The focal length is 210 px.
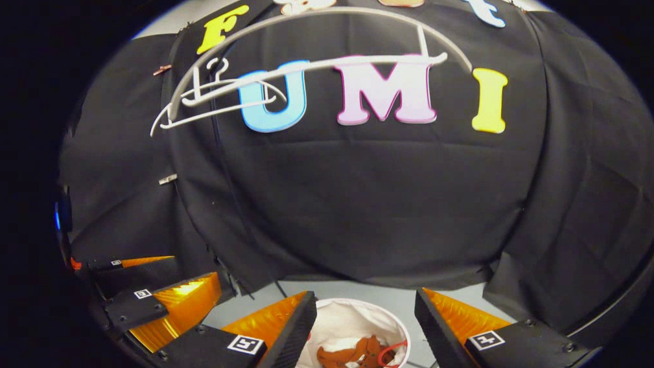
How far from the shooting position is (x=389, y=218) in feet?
2.590

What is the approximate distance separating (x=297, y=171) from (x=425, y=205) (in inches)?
20.27

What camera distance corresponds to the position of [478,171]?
63.7 centimetres

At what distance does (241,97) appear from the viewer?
0.704 m

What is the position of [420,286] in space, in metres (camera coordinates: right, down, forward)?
(0.517, 0.658, 0.958)

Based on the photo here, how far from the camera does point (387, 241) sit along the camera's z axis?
2.766 ft

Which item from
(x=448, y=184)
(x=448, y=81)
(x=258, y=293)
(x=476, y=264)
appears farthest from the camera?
(x=258, y=293)

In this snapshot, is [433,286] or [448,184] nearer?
[448,184]

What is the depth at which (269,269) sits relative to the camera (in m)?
1.131

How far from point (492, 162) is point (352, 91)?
1.971 ft

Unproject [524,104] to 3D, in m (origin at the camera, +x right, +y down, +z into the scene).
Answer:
(0.746, -0.399, 0.480)

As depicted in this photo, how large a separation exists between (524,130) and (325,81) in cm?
79.9

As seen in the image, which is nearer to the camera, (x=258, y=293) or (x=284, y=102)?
(x=284, y=102)

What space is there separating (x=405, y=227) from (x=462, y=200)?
0.273 m

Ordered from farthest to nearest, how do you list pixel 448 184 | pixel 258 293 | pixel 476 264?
pixel 258 293 > pixel 476 264 > pixel 448 184

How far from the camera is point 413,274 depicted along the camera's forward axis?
94.1cm

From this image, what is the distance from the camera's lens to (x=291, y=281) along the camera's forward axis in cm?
118.6

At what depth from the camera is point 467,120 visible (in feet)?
1.893

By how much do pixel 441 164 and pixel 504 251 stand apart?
747 millimetres

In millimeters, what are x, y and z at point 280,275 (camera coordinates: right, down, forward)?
(-306, 613, 1134)

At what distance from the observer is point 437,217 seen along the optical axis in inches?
29.53

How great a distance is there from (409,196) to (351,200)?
22.1cm

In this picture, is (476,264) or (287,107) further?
(476,264)
